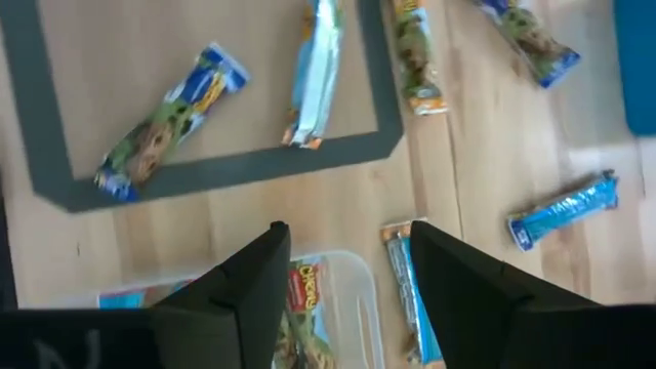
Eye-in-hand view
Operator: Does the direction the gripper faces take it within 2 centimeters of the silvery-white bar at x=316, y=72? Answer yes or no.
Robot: No.
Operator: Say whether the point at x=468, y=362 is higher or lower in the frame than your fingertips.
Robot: Lower.
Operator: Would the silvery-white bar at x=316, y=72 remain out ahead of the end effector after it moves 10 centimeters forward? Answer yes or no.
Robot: Yes.
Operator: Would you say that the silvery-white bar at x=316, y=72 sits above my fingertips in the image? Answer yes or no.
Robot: Yes.
